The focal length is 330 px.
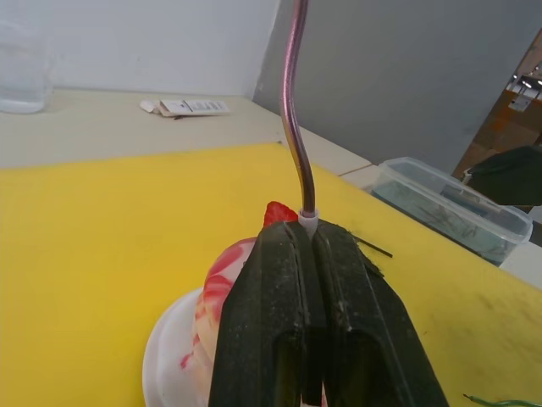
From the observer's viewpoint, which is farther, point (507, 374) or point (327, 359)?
point (507, 374)

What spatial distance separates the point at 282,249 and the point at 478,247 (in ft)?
1.474

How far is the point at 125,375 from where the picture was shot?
161 millimetres

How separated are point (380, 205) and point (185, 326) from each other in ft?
1.165

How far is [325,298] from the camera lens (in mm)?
63

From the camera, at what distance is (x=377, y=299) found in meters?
0.063

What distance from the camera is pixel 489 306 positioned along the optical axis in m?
0.321

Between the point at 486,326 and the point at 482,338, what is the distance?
25 millimetres

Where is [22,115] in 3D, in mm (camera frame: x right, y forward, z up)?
(-300, 399, 109)

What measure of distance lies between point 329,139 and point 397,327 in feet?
2.629

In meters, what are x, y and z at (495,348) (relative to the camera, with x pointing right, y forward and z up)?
(0.184, 0.268, -0.116)

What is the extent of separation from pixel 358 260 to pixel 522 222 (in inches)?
21.26

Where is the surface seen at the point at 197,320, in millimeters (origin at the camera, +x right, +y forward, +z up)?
(-32, 148, -51)

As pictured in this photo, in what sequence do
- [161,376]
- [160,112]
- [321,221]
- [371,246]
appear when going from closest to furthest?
1. [321,221]
2. [161,376]
3. [371,246]
4. [160,112]

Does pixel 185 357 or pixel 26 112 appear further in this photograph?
pixel 26 112

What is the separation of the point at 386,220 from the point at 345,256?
0.380 m

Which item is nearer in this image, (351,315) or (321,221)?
(351,315)

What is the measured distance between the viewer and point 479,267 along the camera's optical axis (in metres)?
0.389

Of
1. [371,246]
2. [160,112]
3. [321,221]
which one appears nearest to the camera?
[321,221]

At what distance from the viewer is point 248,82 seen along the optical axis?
2.821 ft

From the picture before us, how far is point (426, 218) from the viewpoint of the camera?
1.507 feet

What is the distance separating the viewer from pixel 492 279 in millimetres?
371

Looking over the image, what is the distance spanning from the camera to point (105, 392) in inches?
5.99
